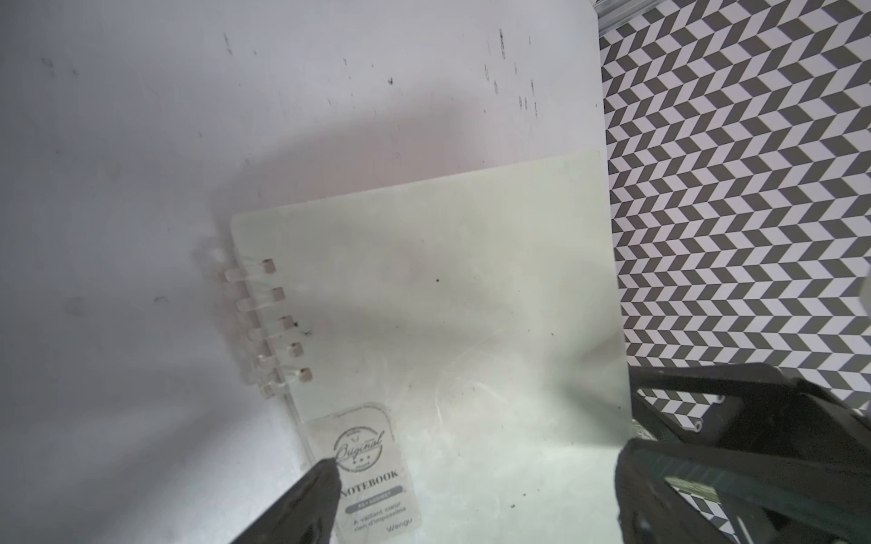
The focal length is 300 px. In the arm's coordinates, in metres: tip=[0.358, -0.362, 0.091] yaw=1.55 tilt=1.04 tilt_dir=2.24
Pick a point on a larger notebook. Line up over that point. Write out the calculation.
Larger notebook: pixel (433, 303)
Where the gripper would land: (342, 420)
Error right in the picture ≈ 0.029 m
Error up in the picture ≈ 0.048 m
Picture right, in the arm's axes = (cos(yaw), sin(yaw)) = (cos(1.55), sin(1.55)) = (0.021, 1.000)
Picture up, in the arm's axes = (-sin(yaw), cos(yaw)) = (-1.000, 0.021)
Move = error right × picture right + error up × picture up = 0.029 × (0.021, 1.000) + 0.048 × (-1.000, 0.021) = (-0.047, 0.030) m
Goal = tip + move = (0.358, -0.362) + (-0.047, 0.030) = (0.311, -0.332) m
Length of the move = √((-0.047)² + 0.030²) = 0.056 m
Lined up already (within 0.02 m)? 0.056 ≥ 0.02, so no
